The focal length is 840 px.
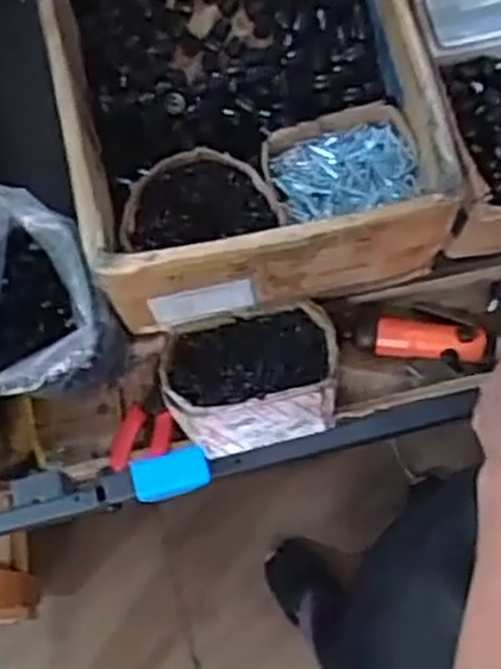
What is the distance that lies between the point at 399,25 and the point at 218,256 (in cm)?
32.2

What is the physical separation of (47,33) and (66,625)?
0.997m

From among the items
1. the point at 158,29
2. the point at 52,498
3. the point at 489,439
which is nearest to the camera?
the point at 489,439

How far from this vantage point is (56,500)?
2.114 feet

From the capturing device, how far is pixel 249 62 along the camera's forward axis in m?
0.987

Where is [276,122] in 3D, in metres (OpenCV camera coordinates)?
(0.030, -0.237, 0.954)

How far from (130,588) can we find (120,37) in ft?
3.091

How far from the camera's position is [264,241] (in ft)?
2.469

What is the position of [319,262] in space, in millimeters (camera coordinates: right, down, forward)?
(67, -69, 809)

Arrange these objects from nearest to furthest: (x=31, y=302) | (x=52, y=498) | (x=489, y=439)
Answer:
(x=489, y=439)
(x=52, y=498)
(x=31, y=302)

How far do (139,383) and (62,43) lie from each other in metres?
0.362

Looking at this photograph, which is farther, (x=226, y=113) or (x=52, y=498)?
(x=226, y=113)

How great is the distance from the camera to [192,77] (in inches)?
38.89

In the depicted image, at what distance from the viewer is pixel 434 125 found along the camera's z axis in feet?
2.549

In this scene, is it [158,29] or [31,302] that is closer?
[31,302]

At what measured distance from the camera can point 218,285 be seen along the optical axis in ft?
2.693

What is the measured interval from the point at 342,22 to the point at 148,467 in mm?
584

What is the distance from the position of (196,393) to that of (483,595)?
43.1 cm

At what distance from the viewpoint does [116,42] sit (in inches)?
39.24

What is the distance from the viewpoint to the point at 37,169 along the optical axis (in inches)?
41.48

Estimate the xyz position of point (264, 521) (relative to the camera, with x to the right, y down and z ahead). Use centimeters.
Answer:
(2.6, 33.6, 150.2)

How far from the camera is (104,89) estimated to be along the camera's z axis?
975 millimetres

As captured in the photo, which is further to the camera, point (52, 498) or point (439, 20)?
point (439, 20)
